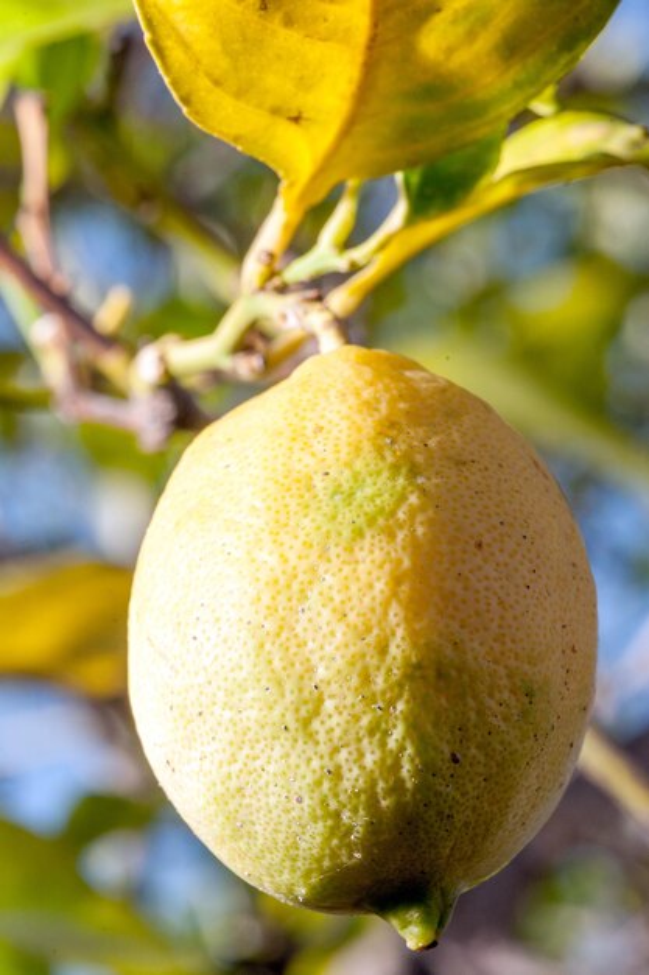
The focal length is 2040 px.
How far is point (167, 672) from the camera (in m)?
0.28
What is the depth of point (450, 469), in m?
0.28
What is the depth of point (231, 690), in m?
0.27
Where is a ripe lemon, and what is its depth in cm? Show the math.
Pixel: (363, 642)
Opposite edges: (354, 348), (377, 913)
Size in the image = sqrt((377 - 354)**2 + (913 - 348)**2) = 565 px
Actual size ~ 7.7 cm
Distance from the camera = focal length * actual size / size in the image = 2040 * 7.7 / 565 = 27.8 cm
